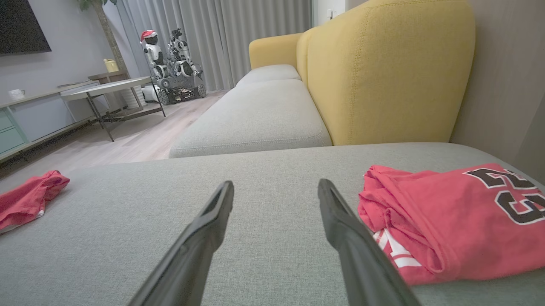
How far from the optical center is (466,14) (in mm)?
428

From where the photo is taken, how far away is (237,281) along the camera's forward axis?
0.226 m

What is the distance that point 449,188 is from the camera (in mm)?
251

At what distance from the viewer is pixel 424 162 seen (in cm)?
37.9

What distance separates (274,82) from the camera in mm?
1412

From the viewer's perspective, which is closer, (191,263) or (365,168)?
(191,263)

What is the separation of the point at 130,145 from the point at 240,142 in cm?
155.8

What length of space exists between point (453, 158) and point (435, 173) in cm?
12.5

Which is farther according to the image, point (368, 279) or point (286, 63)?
point (286, 63)

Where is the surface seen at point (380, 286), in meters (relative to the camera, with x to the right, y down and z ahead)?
(0.030, 0.033, 0.058)

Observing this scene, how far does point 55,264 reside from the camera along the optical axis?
273 millimetres

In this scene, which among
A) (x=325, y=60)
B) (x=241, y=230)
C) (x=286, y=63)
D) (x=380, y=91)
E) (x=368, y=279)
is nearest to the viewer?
(x=368, y=279)

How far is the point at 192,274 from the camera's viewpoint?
0.063 meters

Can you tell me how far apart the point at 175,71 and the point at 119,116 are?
3.694ft

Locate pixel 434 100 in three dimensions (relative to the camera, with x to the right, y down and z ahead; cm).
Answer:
(39.8, -17.3, 50.7)

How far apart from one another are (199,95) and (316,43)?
2642mm

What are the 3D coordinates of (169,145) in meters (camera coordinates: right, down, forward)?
(-0.820, -0.190, 1.653)

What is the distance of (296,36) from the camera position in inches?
98.45

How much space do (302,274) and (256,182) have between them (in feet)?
0.595

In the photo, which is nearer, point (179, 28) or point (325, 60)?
point (325, 60)

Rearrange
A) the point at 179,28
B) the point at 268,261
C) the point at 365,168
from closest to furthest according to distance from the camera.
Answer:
1. the point at 268,261
2. the point at 365,168
3. the point at 179,28

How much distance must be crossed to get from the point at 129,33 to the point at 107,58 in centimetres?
70.4

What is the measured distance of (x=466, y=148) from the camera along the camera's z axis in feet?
1.469
